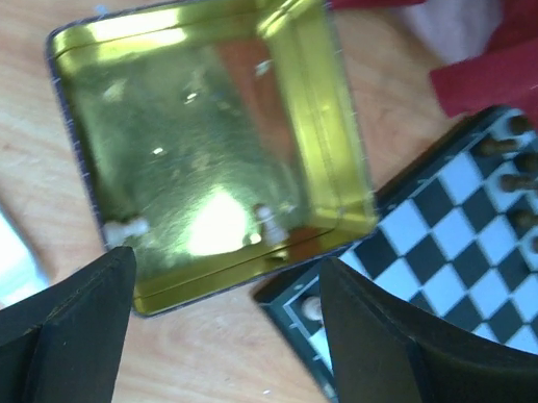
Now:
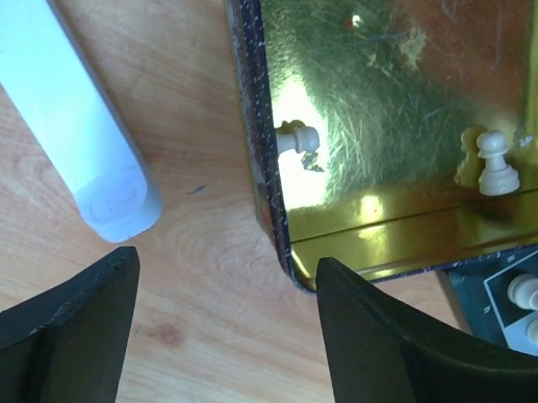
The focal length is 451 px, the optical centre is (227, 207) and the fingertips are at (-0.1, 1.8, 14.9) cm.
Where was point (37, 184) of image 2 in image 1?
out of view
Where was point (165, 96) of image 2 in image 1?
[46, 211]
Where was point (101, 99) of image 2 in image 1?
[2, 217]
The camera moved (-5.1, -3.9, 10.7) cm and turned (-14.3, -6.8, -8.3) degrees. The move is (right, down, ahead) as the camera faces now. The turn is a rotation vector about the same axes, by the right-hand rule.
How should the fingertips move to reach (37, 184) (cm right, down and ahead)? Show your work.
Match in image 1: out of view, so can't triangulate
Depth ≈ 18.9 cm
Right of the camera = (x - centre x) · depth / focal length = (37 - 227) · 18.9 / 451 = -8.0 cm
Down from the camera = (y - centre y) · depth / focal length = (184 - 207) · 18.9 / 451 = -1.0 cm
Offset = (right, down, depth) - fingertips = (-8.0, -1.0, 18.9) - (-0.1, 1.8, 14.9) = (-7.9, -2.8, 4.0) cm
Would closing now pinch that exact spot? no
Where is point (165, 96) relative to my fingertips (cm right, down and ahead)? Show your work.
Match in image 1: (46, 211)
Lens distortion: small
Corrected for the turn = (46, 211) rotated by (14.3, 6.8, 8.3) degrees = (110, 76)
Disparity in x = 110 - 165 = -55 px
Pixels from centre = 110 - 227 = -117 px
Depth = (focal length · move right - pixels from centre · move ahead) / disparity = (451 · (-5.1) - (-117) · 10.7) / (-55) = (-2300.1 - (-1251.9)) / (-55) = -1048.2 / (-55) = 19.1 cm
Right of the camera = (x - centre x) · depth / focal length = (165 - 227) · 19.1 / 451 = -2.6 cm
Down from the camera = (y - centre y) · depth / focal length = (96 - 207) · 19.1 / 451 = -4.7 cm
Offset = (right, down, depth) - fingertips = (-2.6, -4.7, 19.1) - (-0.1, 1.8, 14.9) = (-2.5, -6.5, 4.2) cm
Would closing now pinch that exact spot? no
